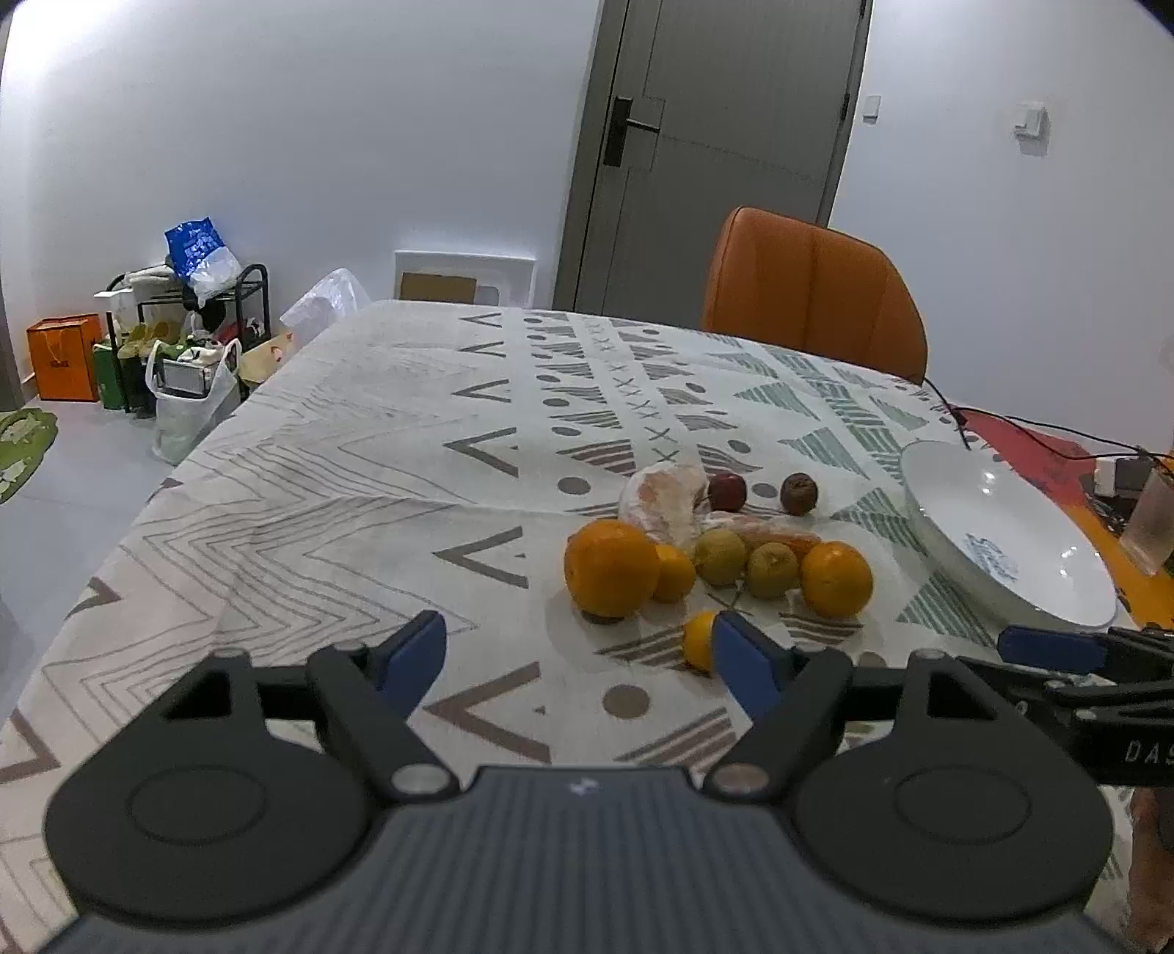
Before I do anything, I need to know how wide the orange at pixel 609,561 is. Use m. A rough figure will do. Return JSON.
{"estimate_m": 0.04}

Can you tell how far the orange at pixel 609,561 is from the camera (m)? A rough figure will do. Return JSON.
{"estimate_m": 0.22}

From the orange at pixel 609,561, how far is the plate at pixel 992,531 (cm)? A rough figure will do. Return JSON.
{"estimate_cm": 34}

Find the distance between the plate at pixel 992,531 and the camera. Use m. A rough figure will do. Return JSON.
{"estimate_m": 0.34}

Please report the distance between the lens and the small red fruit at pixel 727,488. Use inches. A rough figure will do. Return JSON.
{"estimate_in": 12}

